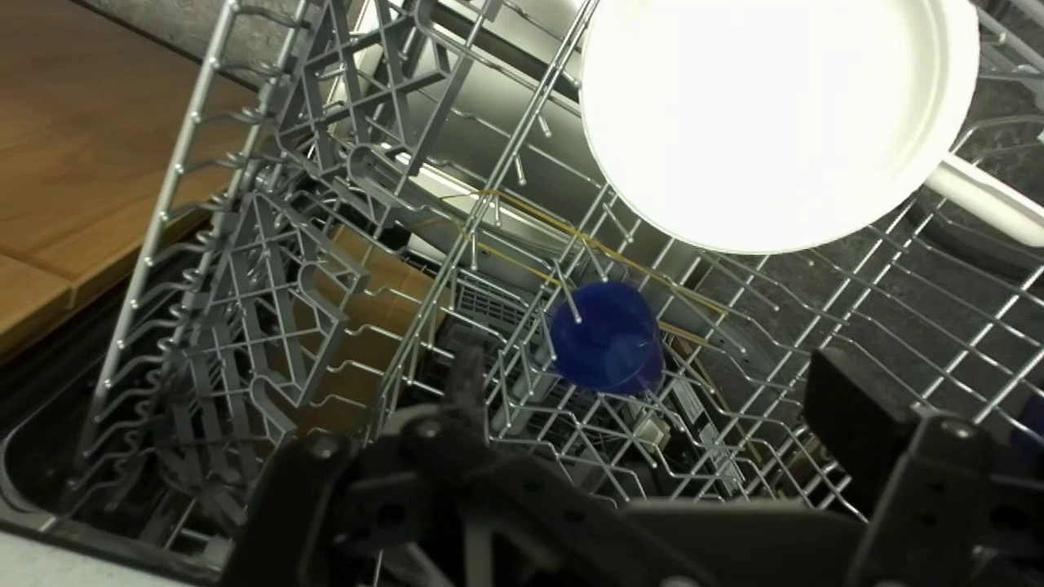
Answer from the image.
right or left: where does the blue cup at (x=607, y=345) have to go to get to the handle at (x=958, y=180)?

right

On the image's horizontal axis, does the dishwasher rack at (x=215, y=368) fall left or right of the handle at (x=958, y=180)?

left

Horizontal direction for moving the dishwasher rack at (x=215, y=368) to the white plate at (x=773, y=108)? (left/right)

right

